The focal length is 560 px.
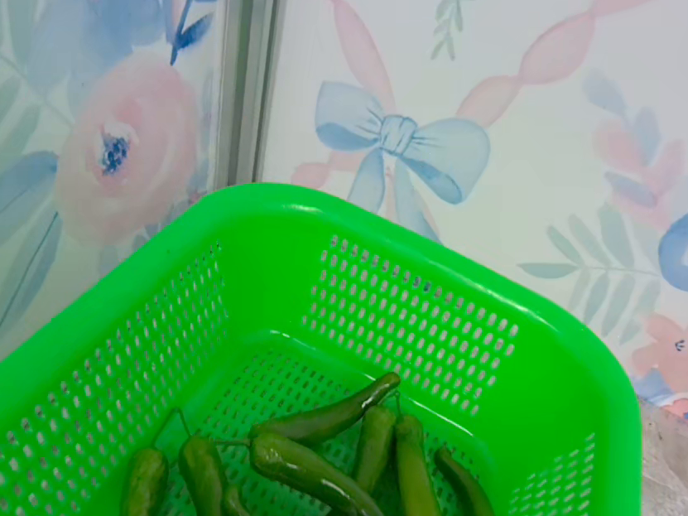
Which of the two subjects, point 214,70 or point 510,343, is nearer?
point 510,343

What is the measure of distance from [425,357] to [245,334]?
12.2 centimetres

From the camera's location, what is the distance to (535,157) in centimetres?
42.1

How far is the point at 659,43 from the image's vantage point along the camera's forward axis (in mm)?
364

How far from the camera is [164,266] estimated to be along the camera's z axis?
0.289 meters

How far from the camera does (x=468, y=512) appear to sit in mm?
306

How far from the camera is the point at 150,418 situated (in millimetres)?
300

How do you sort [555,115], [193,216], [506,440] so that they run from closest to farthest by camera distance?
[193,216]
[506,440]
[555,115]

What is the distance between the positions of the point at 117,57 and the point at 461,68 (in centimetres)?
22.8

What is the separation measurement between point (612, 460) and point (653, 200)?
20.8 cm

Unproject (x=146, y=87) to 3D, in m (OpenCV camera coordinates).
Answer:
(-0.130, -0.101, 0.381)

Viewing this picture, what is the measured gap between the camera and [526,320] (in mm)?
330

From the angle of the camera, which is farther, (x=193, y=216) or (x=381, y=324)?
(x=381, y=324)

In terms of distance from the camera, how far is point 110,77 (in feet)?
1.132

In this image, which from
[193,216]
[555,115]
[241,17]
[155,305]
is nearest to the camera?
[155,305]

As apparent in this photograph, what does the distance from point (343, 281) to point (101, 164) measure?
0.554ft

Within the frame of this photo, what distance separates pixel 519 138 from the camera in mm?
420

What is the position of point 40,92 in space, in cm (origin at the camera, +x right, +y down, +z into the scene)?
(-15.8, -7.8, 30.0)

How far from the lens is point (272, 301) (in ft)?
1.233

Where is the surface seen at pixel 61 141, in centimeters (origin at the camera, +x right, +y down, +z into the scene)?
(-16.0, -6.0, 32.4)

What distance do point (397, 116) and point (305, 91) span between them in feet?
0.261

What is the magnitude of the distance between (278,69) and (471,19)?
0.156 meters
